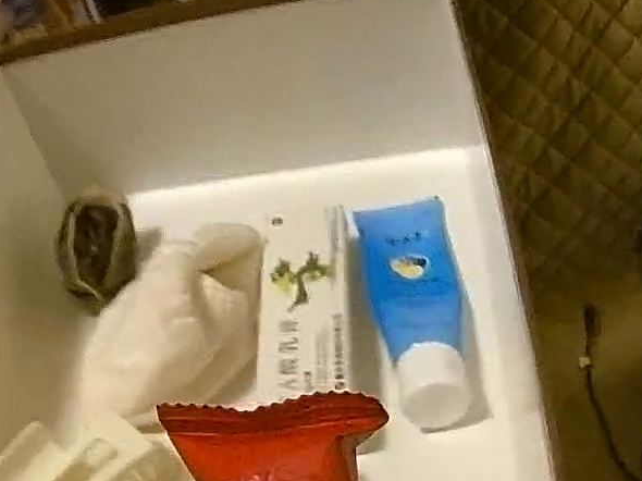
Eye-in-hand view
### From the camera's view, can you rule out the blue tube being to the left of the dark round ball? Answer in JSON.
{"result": "yes"}

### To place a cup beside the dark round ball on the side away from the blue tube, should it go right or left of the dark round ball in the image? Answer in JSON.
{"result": "left"}

